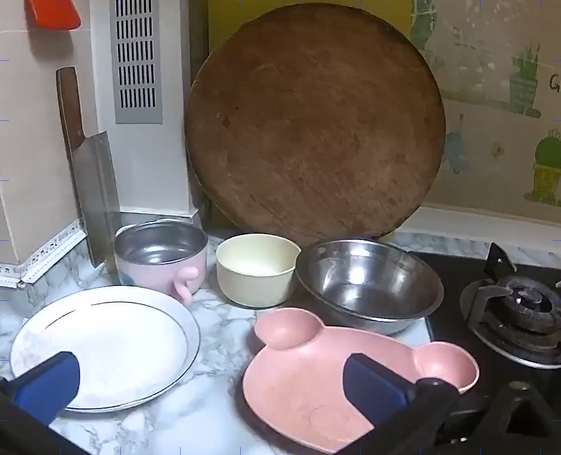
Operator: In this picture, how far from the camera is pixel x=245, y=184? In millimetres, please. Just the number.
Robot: 621
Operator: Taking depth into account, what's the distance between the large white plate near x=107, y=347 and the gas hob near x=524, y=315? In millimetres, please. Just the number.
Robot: 520
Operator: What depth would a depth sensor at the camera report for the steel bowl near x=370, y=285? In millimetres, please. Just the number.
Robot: 553
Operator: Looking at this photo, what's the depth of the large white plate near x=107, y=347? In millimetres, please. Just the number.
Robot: 422
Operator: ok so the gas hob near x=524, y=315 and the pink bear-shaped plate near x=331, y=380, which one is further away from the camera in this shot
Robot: gas hob
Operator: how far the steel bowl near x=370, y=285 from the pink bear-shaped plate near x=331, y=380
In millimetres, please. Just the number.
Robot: 189
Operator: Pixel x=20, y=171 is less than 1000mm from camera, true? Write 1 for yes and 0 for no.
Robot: 1
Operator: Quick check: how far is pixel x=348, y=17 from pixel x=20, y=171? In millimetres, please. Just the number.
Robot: 471
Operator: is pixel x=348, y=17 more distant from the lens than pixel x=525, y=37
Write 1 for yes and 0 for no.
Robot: 0
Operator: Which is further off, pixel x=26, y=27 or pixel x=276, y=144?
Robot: pixel x=276, y=144
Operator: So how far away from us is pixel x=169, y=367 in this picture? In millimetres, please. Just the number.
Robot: 399
